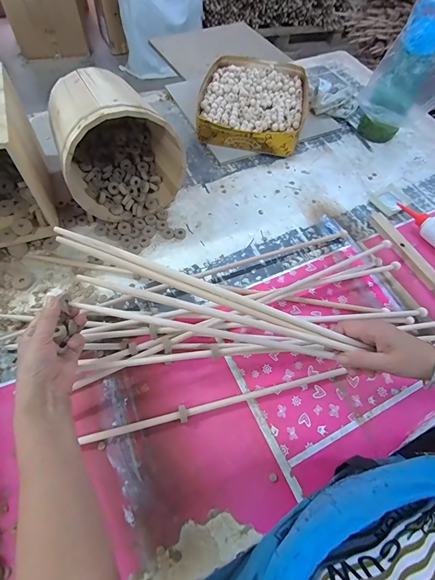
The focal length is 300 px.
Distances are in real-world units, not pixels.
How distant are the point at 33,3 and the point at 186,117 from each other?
1.743 m

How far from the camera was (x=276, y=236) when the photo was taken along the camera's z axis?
662 millimetres

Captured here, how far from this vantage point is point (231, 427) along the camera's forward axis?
1.513 ft

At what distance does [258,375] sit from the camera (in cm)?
50.7

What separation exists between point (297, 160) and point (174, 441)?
72.0 centimetres

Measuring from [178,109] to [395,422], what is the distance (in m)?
0.926

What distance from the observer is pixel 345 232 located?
0.651 m

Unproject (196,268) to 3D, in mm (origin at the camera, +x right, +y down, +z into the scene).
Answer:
(-43, -43, 608)

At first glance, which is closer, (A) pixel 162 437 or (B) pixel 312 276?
(A) pixel 162 437

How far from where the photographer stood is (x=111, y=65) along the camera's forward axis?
6.548ft

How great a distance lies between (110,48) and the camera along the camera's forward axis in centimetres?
204.0

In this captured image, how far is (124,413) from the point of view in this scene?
0.462m

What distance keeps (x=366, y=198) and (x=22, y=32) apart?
2.285 metres

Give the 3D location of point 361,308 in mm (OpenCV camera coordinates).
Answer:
(277, 36, 569)

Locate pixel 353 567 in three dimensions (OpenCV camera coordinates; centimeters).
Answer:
(10.0, 20.3, 21.7)

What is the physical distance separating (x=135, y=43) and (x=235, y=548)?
8.119 ft

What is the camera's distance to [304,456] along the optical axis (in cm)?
44.7

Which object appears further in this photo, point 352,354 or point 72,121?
point 72,121

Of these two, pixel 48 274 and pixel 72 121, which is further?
pixel 48 274

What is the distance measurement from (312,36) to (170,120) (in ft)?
7.020

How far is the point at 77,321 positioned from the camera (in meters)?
0.423

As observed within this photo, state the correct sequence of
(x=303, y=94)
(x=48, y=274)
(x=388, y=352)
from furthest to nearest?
(x=303, y=94), (x=48, y=274), (x=388, y=352)

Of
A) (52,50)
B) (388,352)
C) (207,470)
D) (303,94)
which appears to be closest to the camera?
(388,352)
